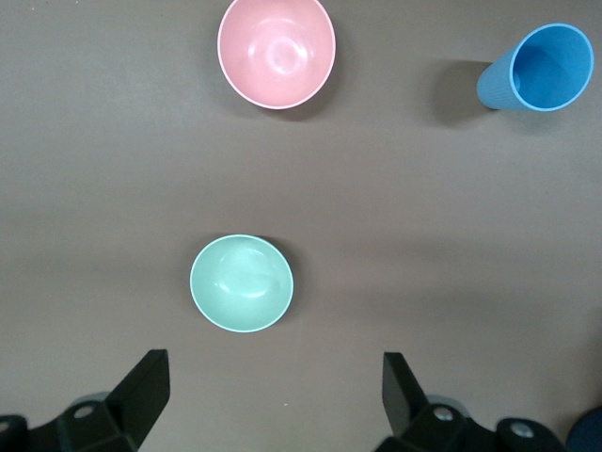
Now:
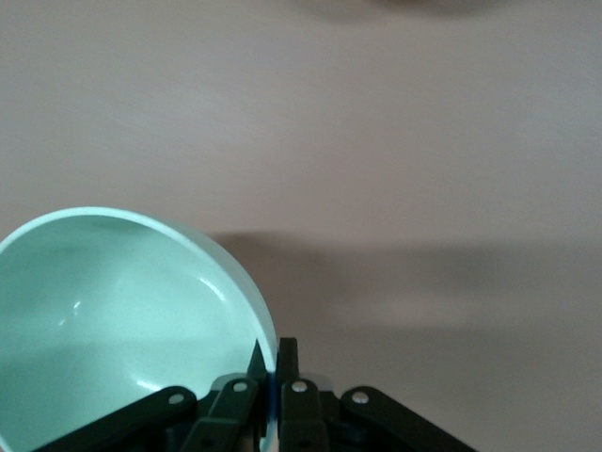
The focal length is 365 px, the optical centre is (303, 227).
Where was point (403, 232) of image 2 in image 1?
[267, 214]
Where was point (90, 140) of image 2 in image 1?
[126, 158]
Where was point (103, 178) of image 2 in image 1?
[131, 176]
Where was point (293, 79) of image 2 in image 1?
[221, 141]
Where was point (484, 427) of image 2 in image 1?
[299, 305]
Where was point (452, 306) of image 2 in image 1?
[287, 249]
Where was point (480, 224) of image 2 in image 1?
[301, 214]
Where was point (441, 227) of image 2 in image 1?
[284, 213]
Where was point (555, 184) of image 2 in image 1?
[334, 199]
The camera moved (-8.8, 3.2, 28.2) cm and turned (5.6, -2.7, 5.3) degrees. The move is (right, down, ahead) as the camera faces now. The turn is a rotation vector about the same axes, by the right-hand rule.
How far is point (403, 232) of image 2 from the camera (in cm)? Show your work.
Match in image 1: (267, 214)
Lens distortion: small
Without the rotation = (267, 214) rotated by (-5.6, 2.7, -5.3) degrees = (285, 252)
Parallax in x = 285 - 403 = -118 px
Pixels from centre = 285 - 303 = -18 px
Depth = (focal length * move right - pixels from centre * move ahead) / parallax = (365 * (-8.8) - (-18) * 28.2) / (-118) = (-3212 - (-507.6)) / (-118) = -2704.4 / (-118) = 22.9 cm
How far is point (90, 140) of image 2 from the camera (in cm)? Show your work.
Match in image 1: (126, 158)
Lens distortion: small
Without the rotation = (126, 158) rotated by (-5.6, 2.7, -5.3) degrees = (145, 211)
Parallax in y = 211 - 140 = 71 px
Pixels from centre = 211 - 227 = -16 px
Depth = (focal length * move down - pixels from centre * move ahead) / parallax = (365 * 3.2 - (-16) * 28.2) / 71 = (1168 - (-451.2)) / 71 = 1619.2 / 71 = 22.8 cm
